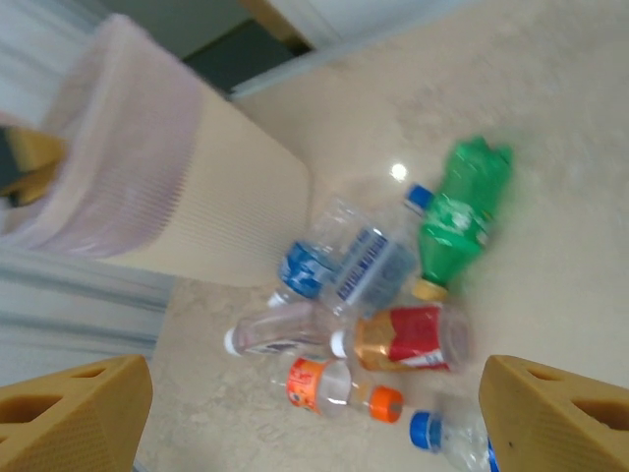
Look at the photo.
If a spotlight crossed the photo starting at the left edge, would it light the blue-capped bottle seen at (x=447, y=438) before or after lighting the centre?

after

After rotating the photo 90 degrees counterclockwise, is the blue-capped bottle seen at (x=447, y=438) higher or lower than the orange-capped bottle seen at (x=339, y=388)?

higher

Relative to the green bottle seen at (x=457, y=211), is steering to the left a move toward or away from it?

away from

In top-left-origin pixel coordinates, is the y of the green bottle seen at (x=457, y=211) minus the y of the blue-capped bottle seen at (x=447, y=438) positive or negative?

negative

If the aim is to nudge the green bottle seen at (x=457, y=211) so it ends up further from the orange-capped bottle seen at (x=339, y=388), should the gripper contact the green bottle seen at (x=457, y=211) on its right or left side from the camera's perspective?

left

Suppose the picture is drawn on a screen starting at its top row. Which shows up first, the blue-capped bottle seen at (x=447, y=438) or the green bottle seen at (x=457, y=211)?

the green bottle

